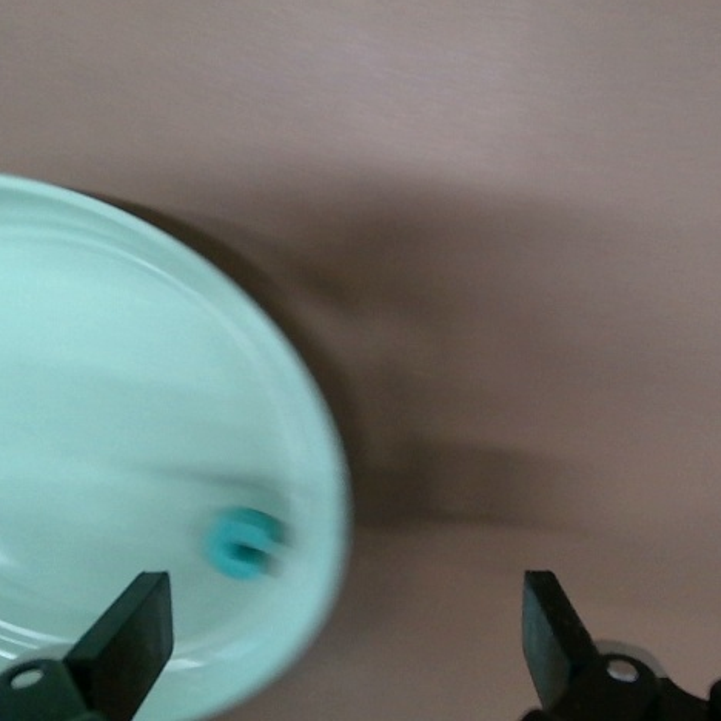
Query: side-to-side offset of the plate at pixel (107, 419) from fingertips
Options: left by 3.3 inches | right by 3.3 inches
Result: left by 3.3 inches
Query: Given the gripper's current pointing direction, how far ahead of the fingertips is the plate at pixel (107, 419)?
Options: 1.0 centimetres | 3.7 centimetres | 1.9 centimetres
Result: 3.7 centimetres
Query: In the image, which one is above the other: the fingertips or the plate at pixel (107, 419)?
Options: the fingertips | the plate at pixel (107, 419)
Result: the plate at pixel (107, 419)
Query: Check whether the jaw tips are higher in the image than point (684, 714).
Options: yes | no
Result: yes
